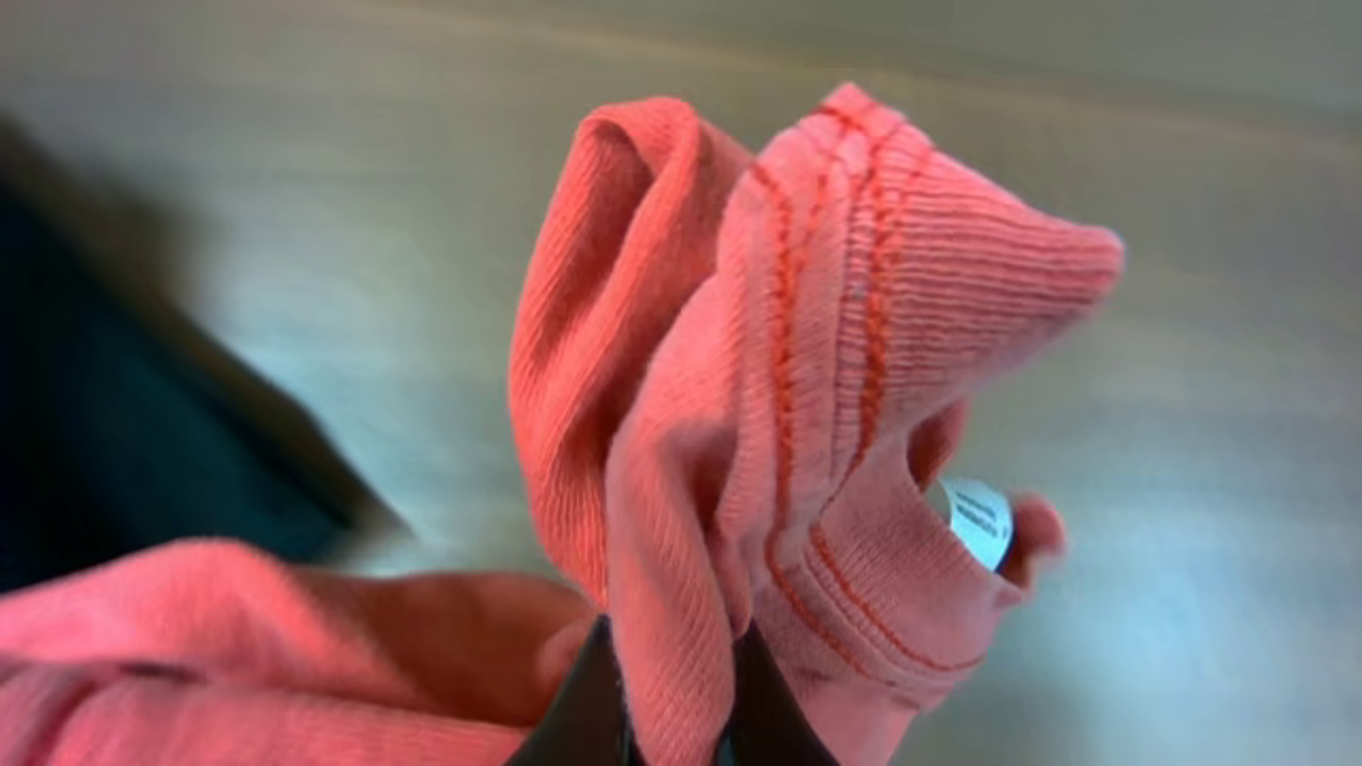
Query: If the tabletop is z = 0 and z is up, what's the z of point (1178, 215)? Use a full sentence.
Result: Measured up from the tabletop, point (1178, 215) is at 0.0cm.
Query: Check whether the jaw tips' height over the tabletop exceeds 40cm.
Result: nope
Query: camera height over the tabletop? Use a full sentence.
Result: The camera is 31.6cm above the tabletop.
